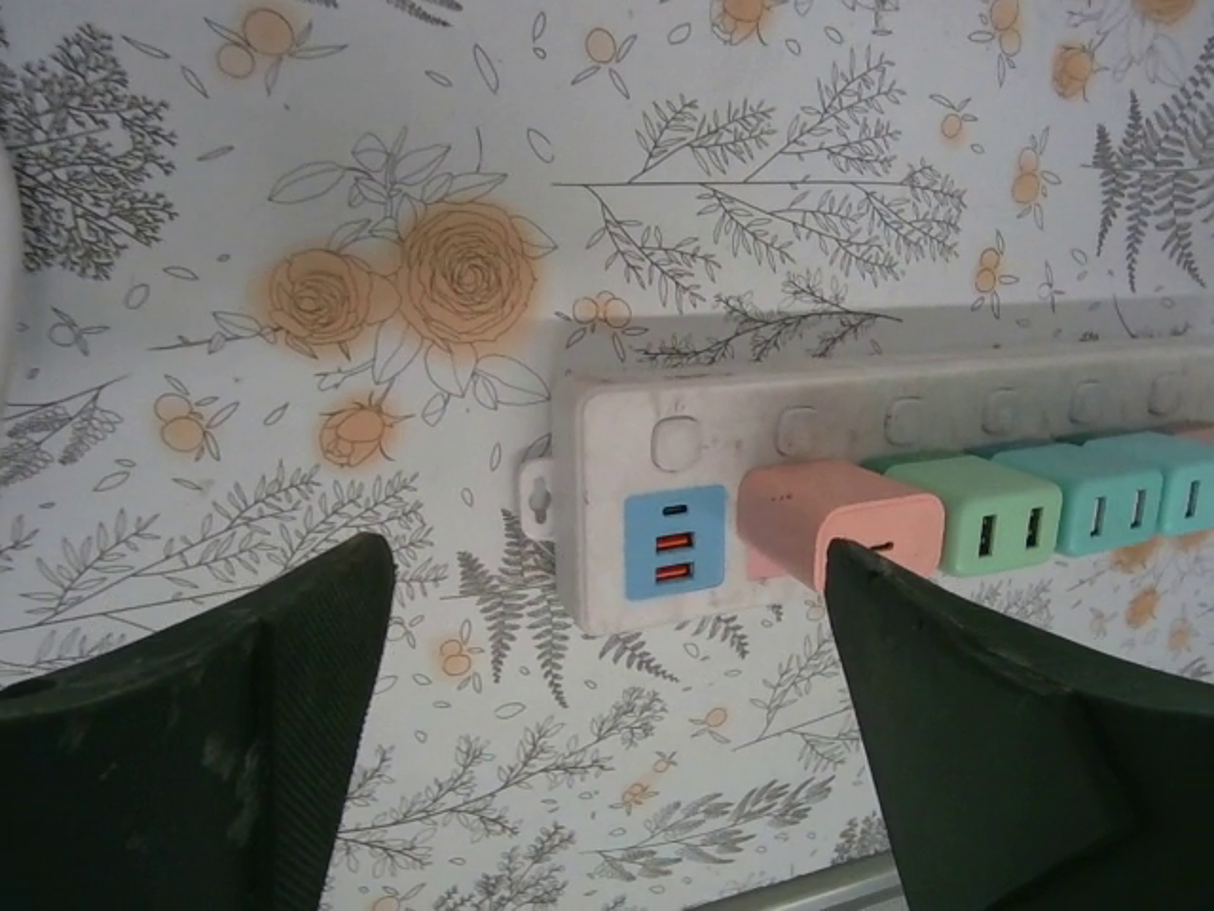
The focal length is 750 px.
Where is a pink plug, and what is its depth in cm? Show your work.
Pixel: (793, 507)
Edges: (740, 535), (944, 511)
Apparent size = √((944 − 740)² + (535 − 511)²) = 205 px
Physical size ≈ 5.8 cm
Depth = focal length × physical size / apparent size = 750 × 5.8 / 205 = 21.2 cm
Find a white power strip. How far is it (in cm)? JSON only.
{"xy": [875, 407], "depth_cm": 24.1}
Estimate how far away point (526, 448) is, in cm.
23.7
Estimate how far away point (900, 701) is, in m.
0.108
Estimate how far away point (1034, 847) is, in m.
0.074
